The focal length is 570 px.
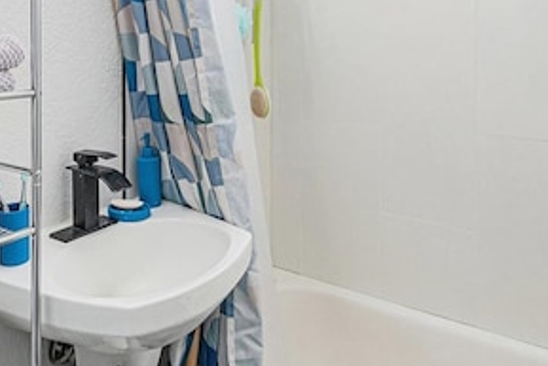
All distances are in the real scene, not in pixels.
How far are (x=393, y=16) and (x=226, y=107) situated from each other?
84 cm

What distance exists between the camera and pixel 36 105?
2.79 ft

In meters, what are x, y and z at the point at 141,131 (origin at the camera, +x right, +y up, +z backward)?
(-0.36, 0.14, -1.51)

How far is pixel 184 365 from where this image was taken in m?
1.45

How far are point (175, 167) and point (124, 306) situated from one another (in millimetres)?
560

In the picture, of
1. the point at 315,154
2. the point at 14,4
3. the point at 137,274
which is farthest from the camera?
the point at 315,154

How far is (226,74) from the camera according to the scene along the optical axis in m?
1.29

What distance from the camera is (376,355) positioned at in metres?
2.05

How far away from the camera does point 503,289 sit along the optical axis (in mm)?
1863

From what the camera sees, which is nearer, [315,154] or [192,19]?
[192,19]

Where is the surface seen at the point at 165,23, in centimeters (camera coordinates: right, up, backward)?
(-26, 39, -134)

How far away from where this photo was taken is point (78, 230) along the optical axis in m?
1.30

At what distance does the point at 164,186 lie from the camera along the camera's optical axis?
1.53 meters

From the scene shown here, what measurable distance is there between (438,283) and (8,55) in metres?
1.53

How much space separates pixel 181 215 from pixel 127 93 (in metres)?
0.36

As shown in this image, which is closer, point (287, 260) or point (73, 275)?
point (73, 275)

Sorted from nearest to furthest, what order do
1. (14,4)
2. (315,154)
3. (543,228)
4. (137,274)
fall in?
(14,4) → (137,274) → (543,228) → (315,154)

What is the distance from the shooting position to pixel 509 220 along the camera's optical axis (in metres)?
1.82

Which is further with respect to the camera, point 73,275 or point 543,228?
point 543,228

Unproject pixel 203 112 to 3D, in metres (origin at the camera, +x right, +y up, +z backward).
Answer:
(-0.17, 0.17, -1.35)

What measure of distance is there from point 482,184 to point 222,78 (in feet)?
3.12

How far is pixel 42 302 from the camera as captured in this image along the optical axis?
1.00 meters

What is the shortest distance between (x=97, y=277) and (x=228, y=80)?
0.54 meters
